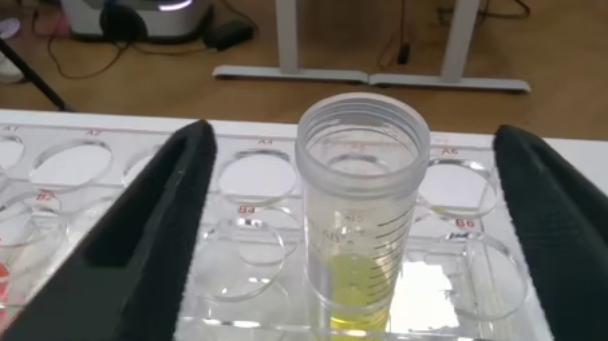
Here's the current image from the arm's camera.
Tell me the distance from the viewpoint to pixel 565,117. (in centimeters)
~145.2 cm.
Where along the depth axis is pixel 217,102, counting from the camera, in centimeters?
~156.4 cm.
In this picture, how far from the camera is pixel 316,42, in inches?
~74.3 in.
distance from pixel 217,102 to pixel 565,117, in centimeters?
~122.0 cm.
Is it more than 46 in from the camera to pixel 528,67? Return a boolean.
True
